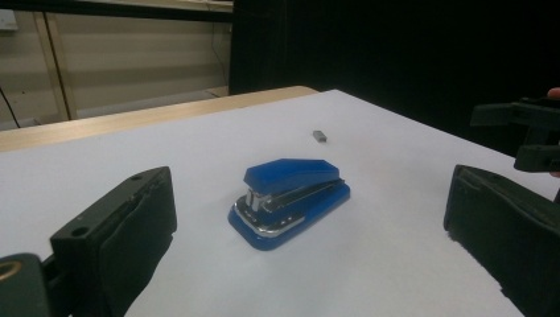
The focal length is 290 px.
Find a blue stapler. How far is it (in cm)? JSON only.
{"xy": [297, 188], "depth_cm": 26.5}
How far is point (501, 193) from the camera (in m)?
0.070
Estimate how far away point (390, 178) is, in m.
0.369
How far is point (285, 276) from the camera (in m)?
0.220
